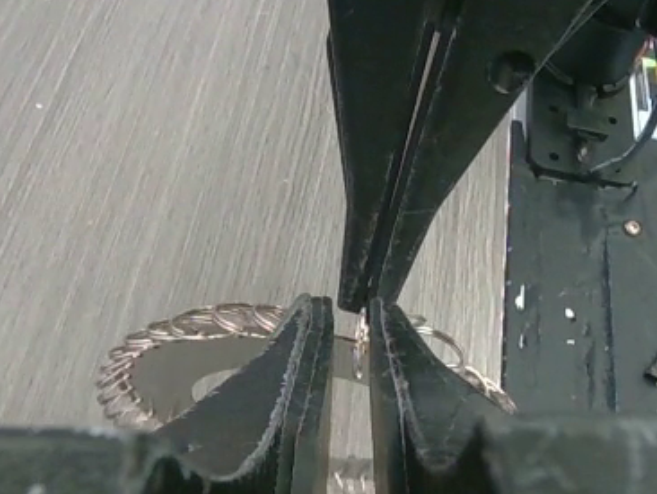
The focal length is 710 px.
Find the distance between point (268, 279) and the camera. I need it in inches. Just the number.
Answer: 15.1
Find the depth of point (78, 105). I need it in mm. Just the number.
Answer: 431
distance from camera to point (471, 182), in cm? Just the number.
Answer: 42.8
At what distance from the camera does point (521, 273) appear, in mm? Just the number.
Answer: 398
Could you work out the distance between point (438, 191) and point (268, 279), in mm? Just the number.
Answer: 242
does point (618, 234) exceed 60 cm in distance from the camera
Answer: No.
